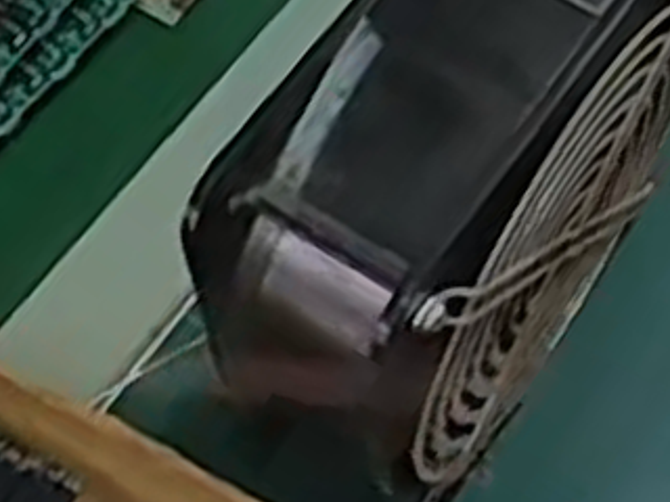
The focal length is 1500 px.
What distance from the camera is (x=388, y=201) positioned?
1.036ft

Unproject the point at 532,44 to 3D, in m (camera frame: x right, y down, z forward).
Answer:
(0.042, -0.044, 0.318)

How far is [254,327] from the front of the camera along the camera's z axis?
0.359 metres

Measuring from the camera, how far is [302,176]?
1.069ft

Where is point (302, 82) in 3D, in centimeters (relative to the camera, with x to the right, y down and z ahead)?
(-0.7, -3.6, 32.1)

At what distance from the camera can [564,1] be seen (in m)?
0.326

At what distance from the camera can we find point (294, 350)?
0.360m

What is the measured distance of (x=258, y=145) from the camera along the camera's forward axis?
31.9 cm

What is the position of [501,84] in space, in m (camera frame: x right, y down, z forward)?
(0.035, -0.035, 0.314)

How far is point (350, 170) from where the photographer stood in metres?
0.321

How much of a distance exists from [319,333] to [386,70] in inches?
2.74

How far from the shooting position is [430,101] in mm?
319

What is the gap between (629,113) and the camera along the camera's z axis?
1.194ft
